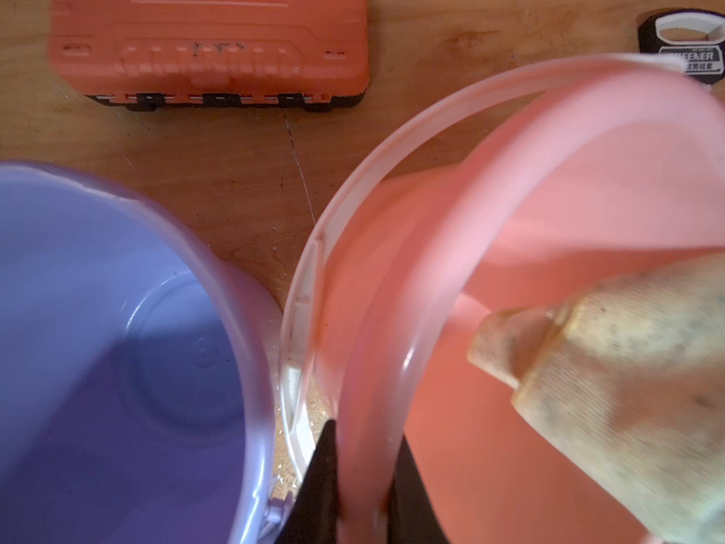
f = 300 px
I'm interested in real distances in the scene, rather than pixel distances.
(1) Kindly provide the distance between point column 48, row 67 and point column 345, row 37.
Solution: About 11.6 in
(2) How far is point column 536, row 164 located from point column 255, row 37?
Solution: About 10.9 in
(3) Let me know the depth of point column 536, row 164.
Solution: About 2.5 in
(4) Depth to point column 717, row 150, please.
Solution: About 3.3 in
